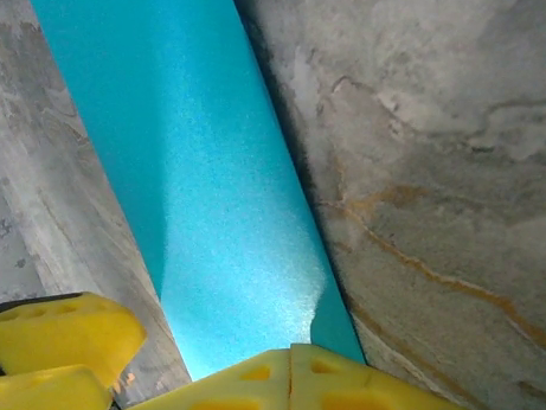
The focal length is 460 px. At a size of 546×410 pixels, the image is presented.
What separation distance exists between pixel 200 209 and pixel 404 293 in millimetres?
55

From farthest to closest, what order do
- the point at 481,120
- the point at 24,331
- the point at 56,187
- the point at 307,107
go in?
the point at 56,187, the point at 24,331, the point at 307,107, the point at 481,120

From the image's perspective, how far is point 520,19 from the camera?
1.56 inches

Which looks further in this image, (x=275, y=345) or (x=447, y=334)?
(x=275, y=345)

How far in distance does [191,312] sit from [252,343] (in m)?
0.035

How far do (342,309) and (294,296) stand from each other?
0.013 m

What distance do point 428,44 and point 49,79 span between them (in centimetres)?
17.6

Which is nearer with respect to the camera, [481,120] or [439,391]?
[481,120]

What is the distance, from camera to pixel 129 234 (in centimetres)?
17.4

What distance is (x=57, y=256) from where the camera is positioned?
390 millimetres

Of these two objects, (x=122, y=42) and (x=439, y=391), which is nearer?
(x=439, y=391)

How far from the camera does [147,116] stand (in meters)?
0.109

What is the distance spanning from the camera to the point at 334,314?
0.080m

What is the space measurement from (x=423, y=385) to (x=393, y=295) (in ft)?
0.050

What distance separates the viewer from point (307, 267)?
0.080 metres

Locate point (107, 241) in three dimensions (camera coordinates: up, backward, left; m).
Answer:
(-0.016, -0.211, 0.075)

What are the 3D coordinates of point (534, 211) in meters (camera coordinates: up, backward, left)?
(-0.001, -0.045, -0.026)

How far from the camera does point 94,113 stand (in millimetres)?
139

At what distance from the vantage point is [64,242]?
320 mm

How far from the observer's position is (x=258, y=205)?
0.279 feet

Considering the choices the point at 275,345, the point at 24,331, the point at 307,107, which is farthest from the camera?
the point at 24,331

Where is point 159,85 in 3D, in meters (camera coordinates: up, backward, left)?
(0.025, -0.098, 0.024)
